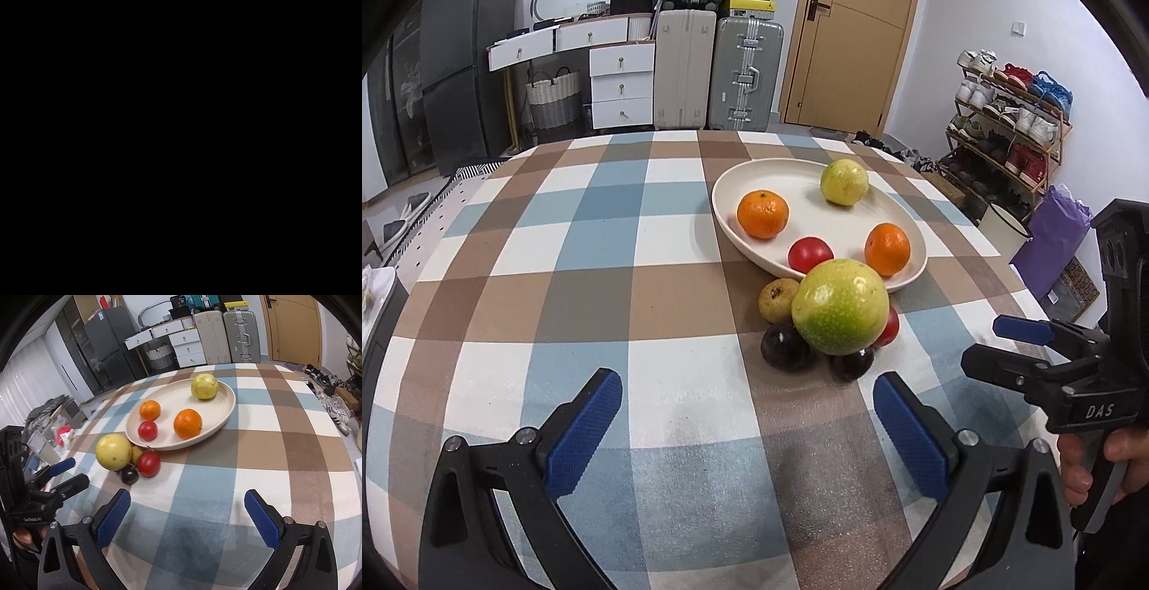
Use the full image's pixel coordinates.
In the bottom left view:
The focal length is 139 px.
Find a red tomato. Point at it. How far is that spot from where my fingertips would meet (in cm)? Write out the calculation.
Where the fingertips would meet: pixel (188, 490), depth ≈ 12.9 cm
Red tomato: pixel (148, 464), depth ≈ 18.2 cm
Ahead = object depth - fingertip depth = 18.2 - 12.9 = 5.3 cm
Right of the fingertips ≈ -5.3 cm
Down from the fingertips ≈ -2.0 cm
Straight-line distance = √(ahead² + right² + down²) = √(5.3² + (-5.3)² + (-2.0)²) = 7.8 cm
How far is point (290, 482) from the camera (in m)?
0.135
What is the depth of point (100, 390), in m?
2.457
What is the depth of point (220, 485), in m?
0.163
